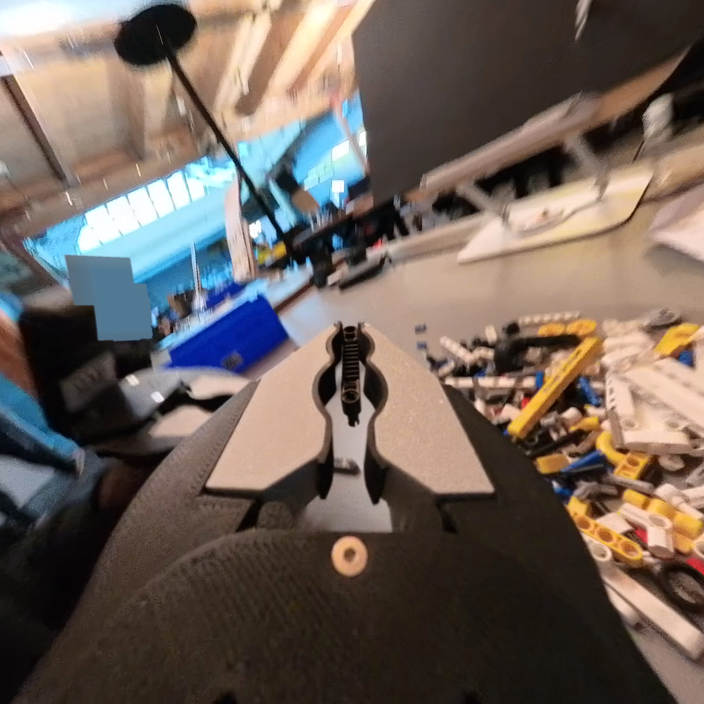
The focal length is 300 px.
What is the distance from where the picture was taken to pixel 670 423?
0.150m

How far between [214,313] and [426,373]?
1892 mm

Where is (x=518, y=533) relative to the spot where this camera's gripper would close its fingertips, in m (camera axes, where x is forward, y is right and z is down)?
(-0.096, 0.032, 0.049)

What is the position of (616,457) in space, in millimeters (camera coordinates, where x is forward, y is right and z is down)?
(154, 138, 55)

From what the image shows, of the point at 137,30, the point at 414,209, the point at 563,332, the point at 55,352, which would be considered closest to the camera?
the point at 55,352

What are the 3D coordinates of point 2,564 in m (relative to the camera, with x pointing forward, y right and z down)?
(0.217, -0.257, 0.156)

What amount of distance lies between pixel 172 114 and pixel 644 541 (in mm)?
6934

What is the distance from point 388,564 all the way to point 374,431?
33mm

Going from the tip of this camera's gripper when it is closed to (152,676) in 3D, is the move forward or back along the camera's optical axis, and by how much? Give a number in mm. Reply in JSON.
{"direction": "back", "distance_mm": 114}

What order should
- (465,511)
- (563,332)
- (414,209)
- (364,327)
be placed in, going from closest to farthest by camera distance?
(465,511) < (364,327) < (563,332) < (414,209)

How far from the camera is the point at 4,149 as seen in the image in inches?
142.28

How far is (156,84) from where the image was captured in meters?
4.037

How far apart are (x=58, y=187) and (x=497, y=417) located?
693.4 centimetres

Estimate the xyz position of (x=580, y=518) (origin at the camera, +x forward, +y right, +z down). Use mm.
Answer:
(136, 105, 77)

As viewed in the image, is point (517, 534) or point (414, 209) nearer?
point (517, 534)

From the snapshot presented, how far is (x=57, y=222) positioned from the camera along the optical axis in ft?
15.334

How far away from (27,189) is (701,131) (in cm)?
734.7

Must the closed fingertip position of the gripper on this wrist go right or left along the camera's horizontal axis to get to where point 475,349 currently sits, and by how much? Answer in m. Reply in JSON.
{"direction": "right", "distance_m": 0.121}

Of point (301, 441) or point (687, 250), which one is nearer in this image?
point (301, 441)

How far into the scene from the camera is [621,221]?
342mm

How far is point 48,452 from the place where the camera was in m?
2.657

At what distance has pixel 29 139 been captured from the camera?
3.697 metres

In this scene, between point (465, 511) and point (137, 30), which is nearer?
point (465, 511)

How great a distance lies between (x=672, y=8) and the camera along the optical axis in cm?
23.3

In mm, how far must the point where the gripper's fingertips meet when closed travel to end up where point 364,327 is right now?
25

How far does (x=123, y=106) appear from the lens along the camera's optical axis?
4139 mm

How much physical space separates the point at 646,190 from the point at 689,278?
0.233m
